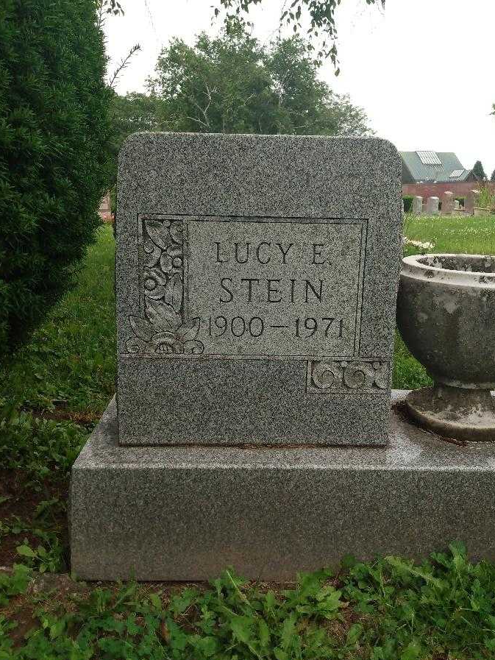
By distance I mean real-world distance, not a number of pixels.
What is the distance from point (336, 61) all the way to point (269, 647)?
8136 mm

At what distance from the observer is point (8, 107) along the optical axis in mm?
2381

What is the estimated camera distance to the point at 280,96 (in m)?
37.2

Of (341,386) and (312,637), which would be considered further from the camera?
(341,386)

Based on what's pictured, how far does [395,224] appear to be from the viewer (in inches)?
88.3

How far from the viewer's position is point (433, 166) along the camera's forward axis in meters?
70.7

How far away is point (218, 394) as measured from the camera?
2.40m

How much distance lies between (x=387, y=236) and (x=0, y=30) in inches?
71.4

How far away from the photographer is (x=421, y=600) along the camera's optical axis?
2136 millimetres

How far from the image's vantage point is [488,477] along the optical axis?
2.29 m

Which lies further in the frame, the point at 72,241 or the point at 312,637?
the point at 72,241

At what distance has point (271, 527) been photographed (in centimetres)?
235

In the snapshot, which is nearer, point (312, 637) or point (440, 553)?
point (312, 637)

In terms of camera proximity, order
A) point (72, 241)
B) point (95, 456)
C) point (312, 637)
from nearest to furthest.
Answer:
1. point (312, 637)
2. point (95, 456)
3. point (72, 241)

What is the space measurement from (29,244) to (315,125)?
38878 mm

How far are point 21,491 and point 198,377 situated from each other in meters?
1.27

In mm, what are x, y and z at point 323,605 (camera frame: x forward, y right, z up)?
(2123, 294, -1054)

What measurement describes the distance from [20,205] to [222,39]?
1579 inches

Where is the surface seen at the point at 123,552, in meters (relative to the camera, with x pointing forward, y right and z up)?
(2.35, -0.52, -0.94)

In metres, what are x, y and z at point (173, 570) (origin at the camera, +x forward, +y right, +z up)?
(2.38, -0.31, -1.03)

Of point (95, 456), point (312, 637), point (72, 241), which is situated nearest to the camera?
point (312, 637)

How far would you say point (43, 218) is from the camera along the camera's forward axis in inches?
103

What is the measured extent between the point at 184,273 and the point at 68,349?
307 cm
